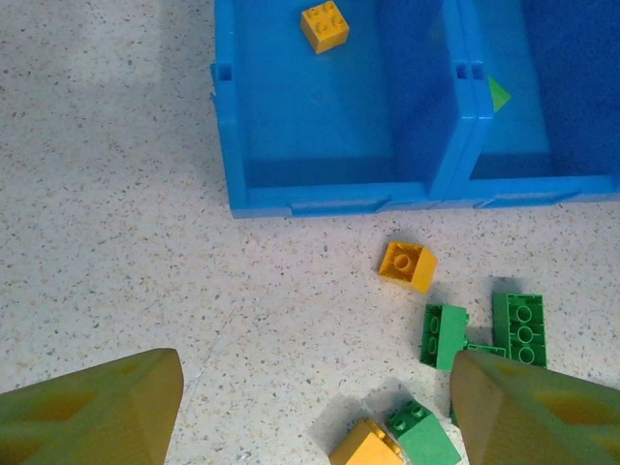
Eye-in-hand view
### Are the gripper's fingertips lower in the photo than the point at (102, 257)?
Yes.

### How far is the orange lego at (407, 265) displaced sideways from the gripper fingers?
Right 7.1cm.

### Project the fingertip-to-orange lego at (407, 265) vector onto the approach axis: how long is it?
~18.4cm.

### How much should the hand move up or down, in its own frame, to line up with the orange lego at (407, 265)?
Down 8.5cm.

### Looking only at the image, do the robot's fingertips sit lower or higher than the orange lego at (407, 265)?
Lower.

